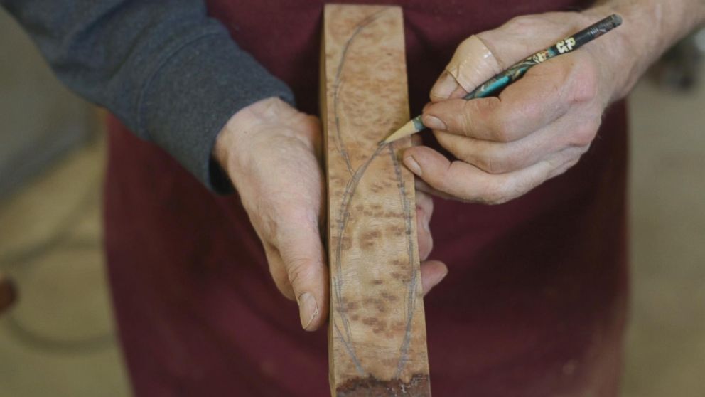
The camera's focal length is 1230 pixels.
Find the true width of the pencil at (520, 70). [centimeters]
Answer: 0.8 centimeters
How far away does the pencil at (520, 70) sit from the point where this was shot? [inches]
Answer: 27.4 inches
